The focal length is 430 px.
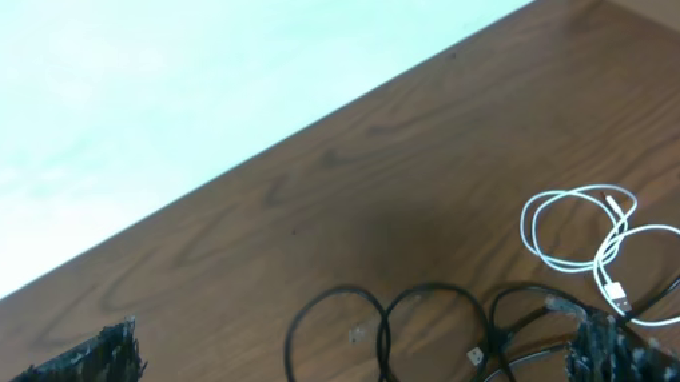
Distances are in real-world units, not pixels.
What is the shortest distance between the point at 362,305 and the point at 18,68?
0.407 m

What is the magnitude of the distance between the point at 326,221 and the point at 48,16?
0.340 metres

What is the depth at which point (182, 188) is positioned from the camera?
59.4 cm

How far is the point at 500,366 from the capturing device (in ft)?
1.206

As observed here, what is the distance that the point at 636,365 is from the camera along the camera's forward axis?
7.0 centimetres

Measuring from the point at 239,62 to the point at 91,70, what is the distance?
0.155m

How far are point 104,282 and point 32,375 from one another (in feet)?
1.801

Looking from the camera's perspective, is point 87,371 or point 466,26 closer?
point 87,371

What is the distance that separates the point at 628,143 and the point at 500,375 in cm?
29.2

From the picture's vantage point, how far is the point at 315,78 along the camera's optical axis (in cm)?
57.7

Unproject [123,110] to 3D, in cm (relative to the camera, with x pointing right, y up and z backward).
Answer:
(-24.2, 9.0, -48.9)

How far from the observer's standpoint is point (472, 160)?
0.510 metres

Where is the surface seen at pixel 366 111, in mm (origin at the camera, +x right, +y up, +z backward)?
(38, 111, -611)

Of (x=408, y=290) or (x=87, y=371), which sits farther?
(x=408, y=290)

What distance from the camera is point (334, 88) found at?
0.601 meters

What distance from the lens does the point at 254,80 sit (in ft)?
1.765

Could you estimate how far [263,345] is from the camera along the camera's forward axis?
443 mm

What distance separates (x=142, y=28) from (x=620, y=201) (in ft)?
1.684

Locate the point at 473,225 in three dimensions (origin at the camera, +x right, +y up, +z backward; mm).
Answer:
(143, -37, -460)

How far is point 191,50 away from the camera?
0.481m

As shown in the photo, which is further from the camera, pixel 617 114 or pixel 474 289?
pixel 617 114

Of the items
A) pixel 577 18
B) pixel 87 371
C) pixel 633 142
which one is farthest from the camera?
pixel 577 18

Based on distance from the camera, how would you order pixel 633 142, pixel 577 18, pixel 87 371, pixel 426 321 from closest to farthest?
pixel 87 371 < pixel 426 321 < pixel 633 142 < pixel 577 18
